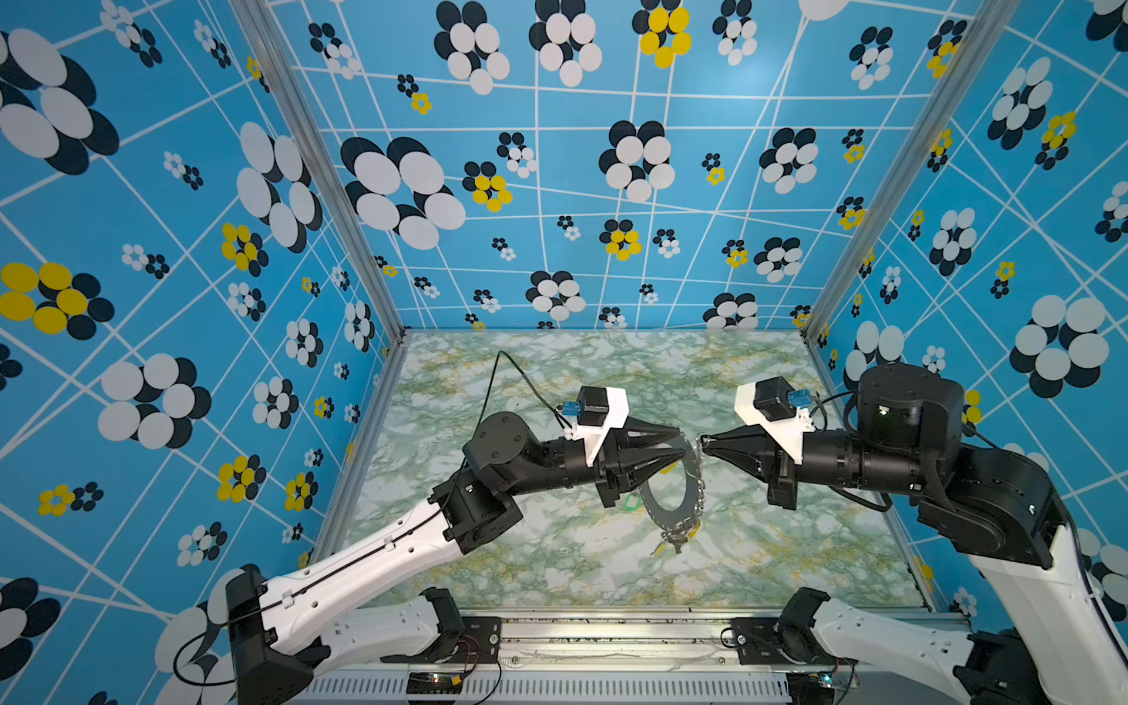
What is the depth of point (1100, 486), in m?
0.577
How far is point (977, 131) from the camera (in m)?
0.746
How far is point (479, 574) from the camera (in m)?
0.824
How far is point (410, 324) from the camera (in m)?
1.261
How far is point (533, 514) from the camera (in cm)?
89.5
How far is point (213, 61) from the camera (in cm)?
64.8
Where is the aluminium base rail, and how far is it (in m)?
(590, 660), 0.735 m
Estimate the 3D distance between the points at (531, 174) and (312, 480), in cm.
78.7
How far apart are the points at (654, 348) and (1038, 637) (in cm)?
88.3
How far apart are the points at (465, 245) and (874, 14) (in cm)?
88.6
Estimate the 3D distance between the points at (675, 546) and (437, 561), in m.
0.290
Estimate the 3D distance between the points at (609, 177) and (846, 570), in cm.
91.5
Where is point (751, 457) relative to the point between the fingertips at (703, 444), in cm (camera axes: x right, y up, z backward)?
3.5, -0.5, 5.3
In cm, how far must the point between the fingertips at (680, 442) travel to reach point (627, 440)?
6.5
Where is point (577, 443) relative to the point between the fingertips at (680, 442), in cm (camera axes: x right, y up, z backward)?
-11.7, 0.3, 2.4
